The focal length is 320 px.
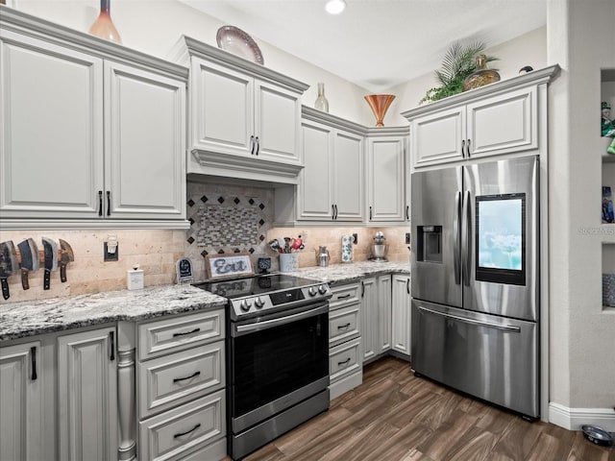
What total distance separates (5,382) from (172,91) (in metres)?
1.75

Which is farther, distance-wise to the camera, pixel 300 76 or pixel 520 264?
pixel 300 76

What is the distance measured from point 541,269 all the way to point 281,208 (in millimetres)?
2078

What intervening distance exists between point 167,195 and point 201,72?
2.81 ft

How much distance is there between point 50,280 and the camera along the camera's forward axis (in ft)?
6.31

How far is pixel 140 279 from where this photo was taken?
7.18 feet

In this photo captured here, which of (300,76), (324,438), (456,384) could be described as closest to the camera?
(324,438)

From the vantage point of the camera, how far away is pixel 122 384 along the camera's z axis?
1642mm

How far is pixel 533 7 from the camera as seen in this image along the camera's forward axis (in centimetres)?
264

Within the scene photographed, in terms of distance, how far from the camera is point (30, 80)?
5.32 ft

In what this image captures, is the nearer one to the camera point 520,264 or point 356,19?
point 520,264

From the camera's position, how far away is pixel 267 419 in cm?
209

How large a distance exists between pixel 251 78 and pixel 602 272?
287 cm

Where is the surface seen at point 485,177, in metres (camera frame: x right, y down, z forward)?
(1.35, -0.40, 2.46)

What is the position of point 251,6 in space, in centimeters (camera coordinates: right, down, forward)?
(-45, -179, 258)

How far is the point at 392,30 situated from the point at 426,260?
2.10 m

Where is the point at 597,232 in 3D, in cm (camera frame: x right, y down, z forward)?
(196, 2, 220)

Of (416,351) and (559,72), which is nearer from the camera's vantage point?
(559,72)

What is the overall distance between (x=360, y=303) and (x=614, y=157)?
2112 millimetres

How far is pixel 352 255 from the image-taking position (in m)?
3.82

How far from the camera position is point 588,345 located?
222 centimetres

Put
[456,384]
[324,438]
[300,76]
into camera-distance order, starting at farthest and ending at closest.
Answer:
[300,76], [456,384], [324,438]

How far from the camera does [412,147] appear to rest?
3023 millimetres
